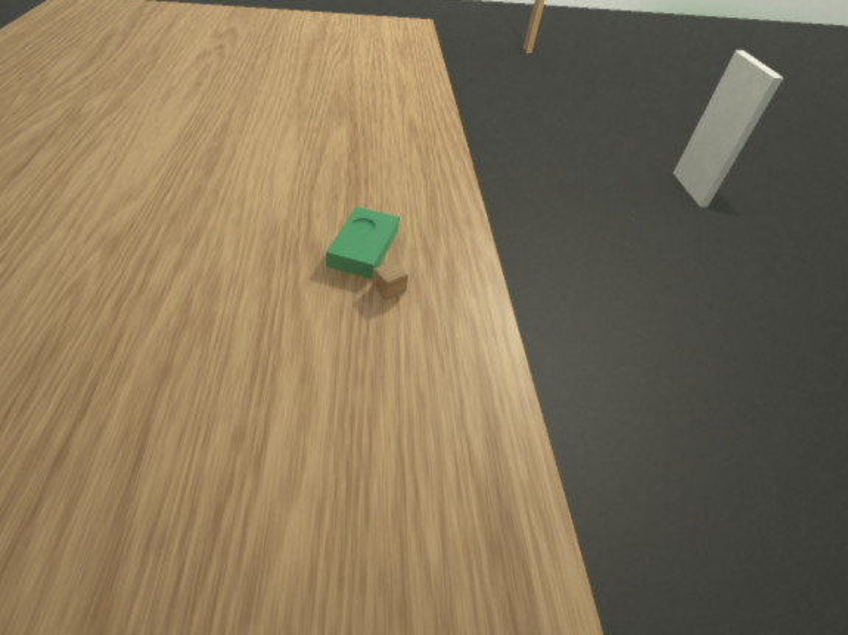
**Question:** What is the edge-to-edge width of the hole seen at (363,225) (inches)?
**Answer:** 1 in.

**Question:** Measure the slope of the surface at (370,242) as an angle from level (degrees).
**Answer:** 0 deg.

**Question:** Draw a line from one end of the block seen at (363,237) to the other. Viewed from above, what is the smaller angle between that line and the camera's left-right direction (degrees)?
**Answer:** 75 deg.

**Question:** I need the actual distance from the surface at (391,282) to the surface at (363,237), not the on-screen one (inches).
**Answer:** 3 in.

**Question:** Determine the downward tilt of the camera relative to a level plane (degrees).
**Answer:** 46 deg.

